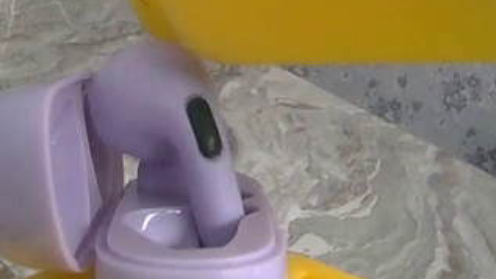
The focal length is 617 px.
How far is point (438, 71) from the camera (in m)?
0.66
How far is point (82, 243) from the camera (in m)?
0.07
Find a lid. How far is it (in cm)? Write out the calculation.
Position in the image: (27, 170)
Edge pixels: (20, 86), (53, 268)
Size in pixels = √((53 − 20)² + (268 − 86)²) = 185 px
Physical size ≈ 1.9 cm
Depth = focal length × physical size / size in pixels = 617 × 1.9 / 185 = 6.3 cm
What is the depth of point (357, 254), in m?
0.45
